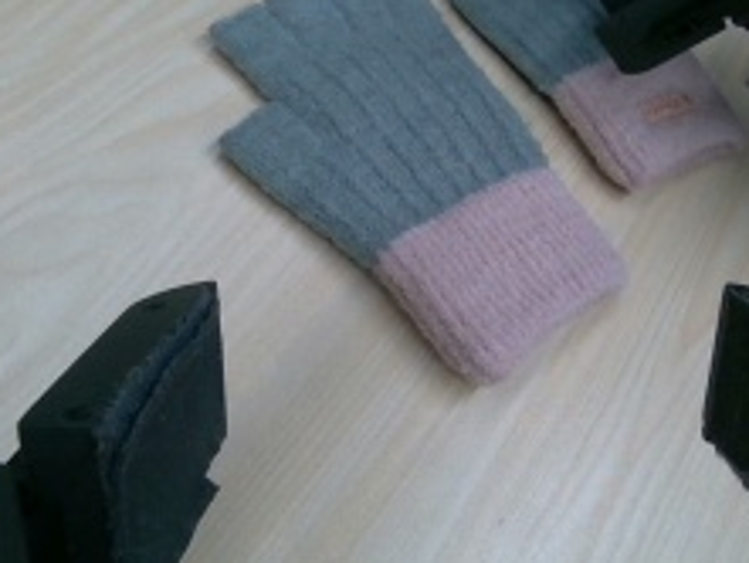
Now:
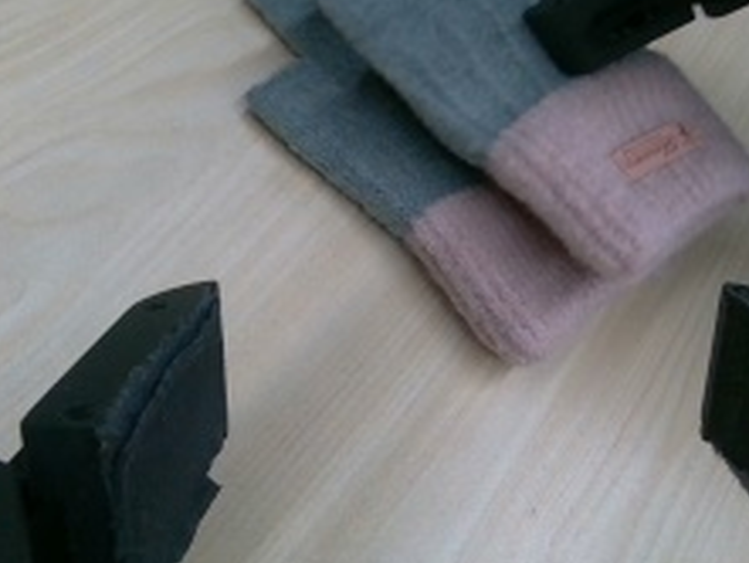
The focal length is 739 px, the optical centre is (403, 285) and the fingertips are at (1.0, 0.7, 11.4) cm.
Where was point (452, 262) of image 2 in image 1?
[416, 291]
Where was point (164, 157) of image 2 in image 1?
[144, 204]
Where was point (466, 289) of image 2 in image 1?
[430, 316]
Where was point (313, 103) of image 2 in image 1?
[283, 145]
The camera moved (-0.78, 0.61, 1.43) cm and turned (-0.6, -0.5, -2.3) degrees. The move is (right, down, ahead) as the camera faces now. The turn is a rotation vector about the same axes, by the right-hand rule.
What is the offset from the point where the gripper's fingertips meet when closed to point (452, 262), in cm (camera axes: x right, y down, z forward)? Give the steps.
In image 1: (416, 291)
Lens distortion: small
With the camera's turn undone = (416, 291) rotated by (0.6, 0.5, 2.3) degrees = (422, 284)
Parallax in x = 422 - 452 = -30 px
Pixels from centre = 422 - 403 = 19 px
Depth = (focal length * move right - pixels from centre * move ahead) / parallax = (739 * (-0.78) - 19 * 1.43) / (-30) = (-576.42 - 27.17) / (-30) = -603.59 / (-30) = 20.1 cm
Right of the camera = (x - centre x) * depth / focal length = (452 - 403) * 20.1 / 739 = 1.3 cm
Down from the camera = (y - centre y) * depth / focal length = (262 - 285) * 20.1 / 739 = -0.6 cm
Offset = (right, down, depth) - fingertips = (1.3, -0.6, 20.1) - (1.0, 0.7, 11.4) = (0.3, -1.3, 8.7) cm
Would the fingertips close on that exact spot? no
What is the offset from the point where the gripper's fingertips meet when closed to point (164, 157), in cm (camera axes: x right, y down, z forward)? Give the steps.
In image 1: (144, 204)
Lens distortion: small
With the camera's turn undone = (144, 204) rotated by (0.6, 0.5, 2.3) degrees = (154, 186)
Parallax in y = 186 - 157 = 29 px
Pixels from centre = 186 - 285 = -99 px
Depth = (focal length * move down - pixels from centre * move ahead) / parallax = (739 * 0.61 - (-99) * 1.43) / 29 = (450.79 - (-141.57)) / 29 = 592.36 / 29 = 20.4 cm
Right of the camera = (x - centre x) * depth / focal length = (164 - 403) * 20.4 / 739 = -6.6 cm
Down from the camera = (y - centre y) * depth / focal length = (157 - 285) * 20.4 / 739 = -3.5 cm
Offset = (right, down, depth) - fingertips = (-6.6, -3.5, 20.4) - (1.0, 0.7, 11.4) = (-7.6, -4.2, 9.0) cm
Would the fingertips close on that exact spot? no
